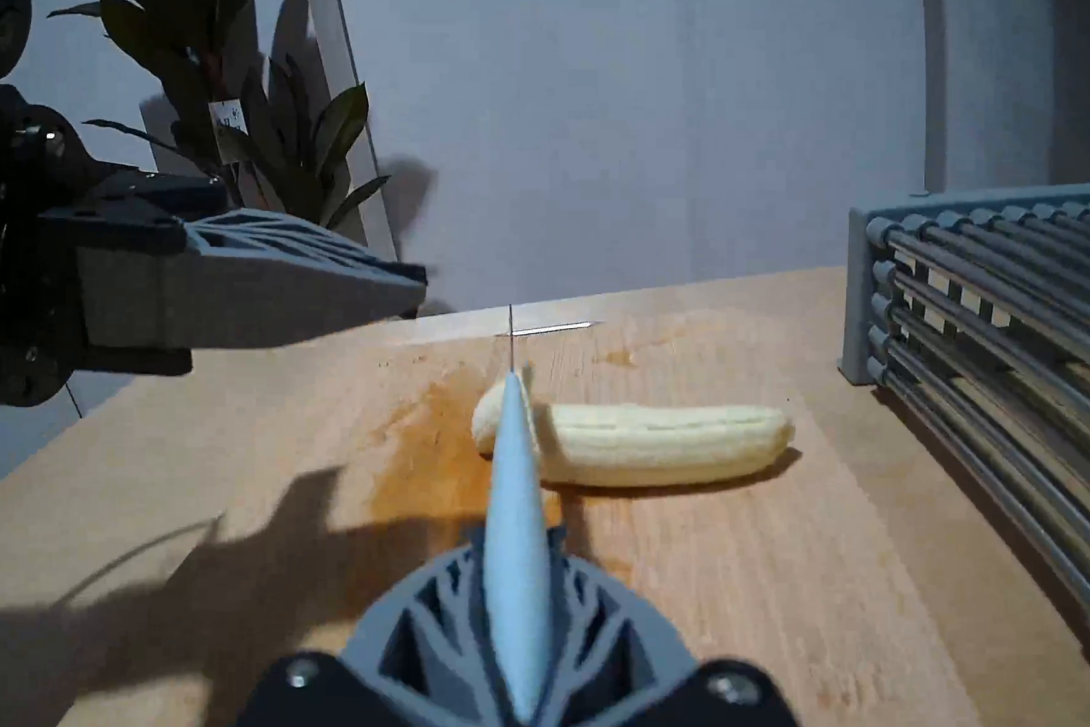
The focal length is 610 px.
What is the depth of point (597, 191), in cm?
153.8
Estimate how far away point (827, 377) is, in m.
0.313
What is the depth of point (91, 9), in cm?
107.3
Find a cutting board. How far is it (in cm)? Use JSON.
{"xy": [772, 569], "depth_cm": 18.0}
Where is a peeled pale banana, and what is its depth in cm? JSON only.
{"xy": [589, 445], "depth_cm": 21.8}
